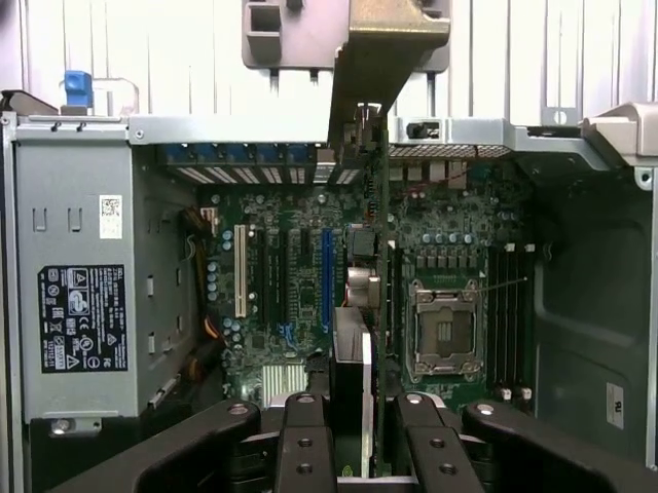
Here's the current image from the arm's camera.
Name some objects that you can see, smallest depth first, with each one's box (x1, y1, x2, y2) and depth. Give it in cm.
- gray plastic part: [11, 117, 196, 422]; 23.4 cm
- blue connector: [64, 70, 94, 108]; 23.7 cm
- gray plastic part: [583, 102, 658, 167]; 25.2 cm
- white PCI slot: [234, 225, 248, 317]; 37.2 cm
- blue connector: [278, 323, 297, 351]; 38.0 cm
- black RAM slot: [279, 230, 289, 324]; 38.0 cm
- blue PCIe slot: [321, 228, 334, 334]; 38.3 cm
- black RAM slot: [255, 230, 269, 327]; 38.3 cm
- green motherboard: [200, 162, 532, 410]; 38.5 cm
- black RAM slot: [390, 248, 404, 358]; 39.2 cm
- silver CPU socket: [408, 279, 483, 379]; 39.6 cm
- black RAM slot: [506, 252, 519, 388]; 39.6 cm
- black RAM slot: [495, 252, 508, 384]; 39.8 cm
- gray plastic part: [242, 0, 450, 73]; 39.8 cm
- black RAM slot: [485, 249, 499, 389]; 40.0 cm
- black RAM slot: [517, 253, 534, 385]; 40.2 cm

